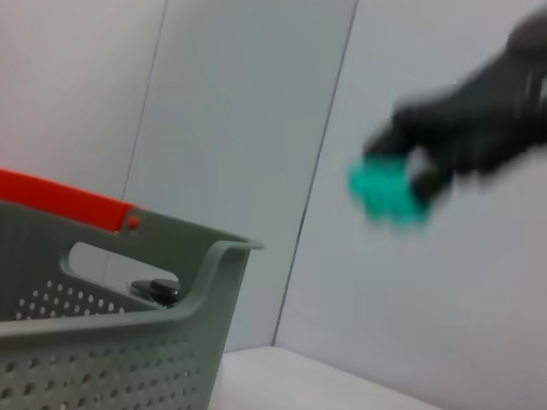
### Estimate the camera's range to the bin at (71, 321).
25.4 centimeters

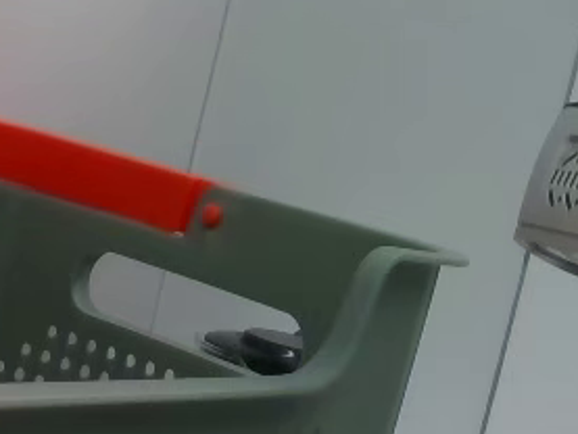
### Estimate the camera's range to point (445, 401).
91.3 centimeters

